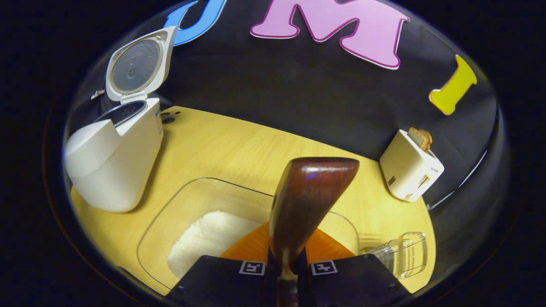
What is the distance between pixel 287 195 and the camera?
2.49 inches

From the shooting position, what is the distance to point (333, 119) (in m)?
0.395

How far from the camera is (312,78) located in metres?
0.317

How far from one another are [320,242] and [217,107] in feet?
1.715

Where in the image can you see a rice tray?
[169,221]

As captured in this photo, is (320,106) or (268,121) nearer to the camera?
(320,106)

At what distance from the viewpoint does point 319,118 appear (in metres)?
0.408

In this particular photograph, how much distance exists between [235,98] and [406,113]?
1.722 ft

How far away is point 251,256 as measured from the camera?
75mm

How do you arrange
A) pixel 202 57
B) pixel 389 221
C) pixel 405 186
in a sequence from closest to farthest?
pixel 389 221 → pixel 405 186 → pixel 202 57

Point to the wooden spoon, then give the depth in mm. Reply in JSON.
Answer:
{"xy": [304, 202], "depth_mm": 61}

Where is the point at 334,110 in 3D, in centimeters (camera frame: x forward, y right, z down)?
(37.2, 16.7, -13.7)

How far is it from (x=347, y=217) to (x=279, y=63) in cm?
42.6

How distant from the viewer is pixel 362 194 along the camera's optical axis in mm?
311

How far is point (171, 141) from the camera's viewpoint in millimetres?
371

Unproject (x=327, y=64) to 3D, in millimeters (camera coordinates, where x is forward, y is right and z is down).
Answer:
(274, 122, -240)

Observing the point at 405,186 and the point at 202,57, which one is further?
the point at 202,57

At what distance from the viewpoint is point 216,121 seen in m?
0.487

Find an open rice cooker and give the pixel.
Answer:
[116, 160]

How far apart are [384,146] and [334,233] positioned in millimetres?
376
